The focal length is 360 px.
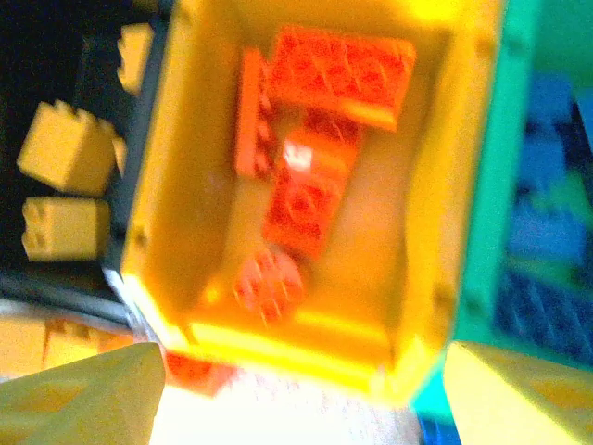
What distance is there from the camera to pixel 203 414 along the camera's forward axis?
0.215 m

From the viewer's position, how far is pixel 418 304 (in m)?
0.132

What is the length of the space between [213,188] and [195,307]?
0.195ft

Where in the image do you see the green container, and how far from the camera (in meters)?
[482,185], 0.120 meters

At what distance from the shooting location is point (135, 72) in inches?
7.55

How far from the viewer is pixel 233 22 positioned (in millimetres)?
165

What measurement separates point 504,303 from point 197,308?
0.480 ft

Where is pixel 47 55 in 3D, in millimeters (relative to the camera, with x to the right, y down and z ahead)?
(-147, -101, 211)

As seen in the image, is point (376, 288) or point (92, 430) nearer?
point (92, 430)

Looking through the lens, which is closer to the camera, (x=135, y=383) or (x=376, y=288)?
(x=135, y=383)

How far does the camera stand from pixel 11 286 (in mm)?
194

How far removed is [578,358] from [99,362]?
192 mm

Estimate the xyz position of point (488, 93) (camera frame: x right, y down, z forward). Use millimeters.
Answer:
(65, -45, 122)

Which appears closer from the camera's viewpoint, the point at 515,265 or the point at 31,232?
the point at 515,265

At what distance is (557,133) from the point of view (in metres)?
0.162

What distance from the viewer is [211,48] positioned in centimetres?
15.2

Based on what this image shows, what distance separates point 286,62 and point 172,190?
0.261 feet

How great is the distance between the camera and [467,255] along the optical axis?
0.120m
